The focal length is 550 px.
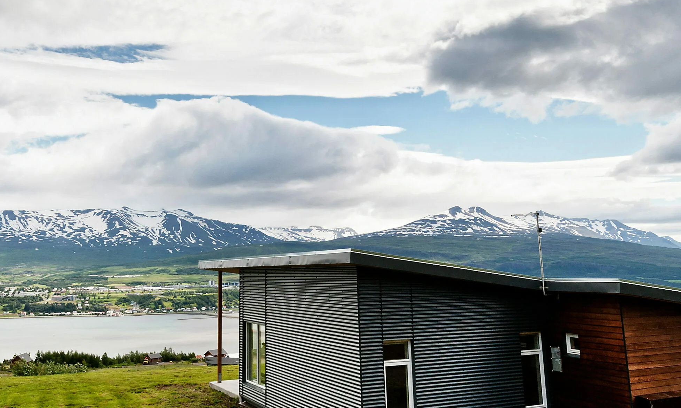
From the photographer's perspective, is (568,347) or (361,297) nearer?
(361,297)

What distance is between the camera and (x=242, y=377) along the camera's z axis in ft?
46.8

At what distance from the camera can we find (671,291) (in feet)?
35.5

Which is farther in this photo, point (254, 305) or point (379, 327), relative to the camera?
point (254, 305)

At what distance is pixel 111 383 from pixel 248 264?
25.6ft

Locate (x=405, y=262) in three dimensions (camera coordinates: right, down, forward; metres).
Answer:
(1.00, 1.03, 10.05)

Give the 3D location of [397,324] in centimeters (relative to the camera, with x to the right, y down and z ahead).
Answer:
(87, 218, 1033)

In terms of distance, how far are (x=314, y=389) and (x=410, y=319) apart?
247 cm

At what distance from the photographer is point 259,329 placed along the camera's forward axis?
13.6m

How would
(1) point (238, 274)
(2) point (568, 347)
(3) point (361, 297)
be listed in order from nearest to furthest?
(3) point (361, 297)
(2) point (568, 347)
(1) point (238, 274)

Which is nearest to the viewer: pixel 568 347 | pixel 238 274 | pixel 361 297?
pixel 361 297

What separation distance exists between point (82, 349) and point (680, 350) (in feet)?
148

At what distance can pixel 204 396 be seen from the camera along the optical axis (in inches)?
582

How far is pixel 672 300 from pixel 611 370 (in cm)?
159

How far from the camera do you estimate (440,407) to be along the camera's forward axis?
10644 mm

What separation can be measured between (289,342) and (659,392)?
264 inches

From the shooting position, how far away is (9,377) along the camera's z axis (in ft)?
60.7

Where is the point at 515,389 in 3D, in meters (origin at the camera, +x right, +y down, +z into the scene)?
(3.14, 3.55, 11.60)

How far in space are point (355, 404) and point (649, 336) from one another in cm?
543

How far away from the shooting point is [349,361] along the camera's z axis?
10138 millimetres

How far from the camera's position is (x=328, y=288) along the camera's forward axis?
10.8 m

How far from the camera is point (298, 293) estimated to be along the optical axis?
11872 mm
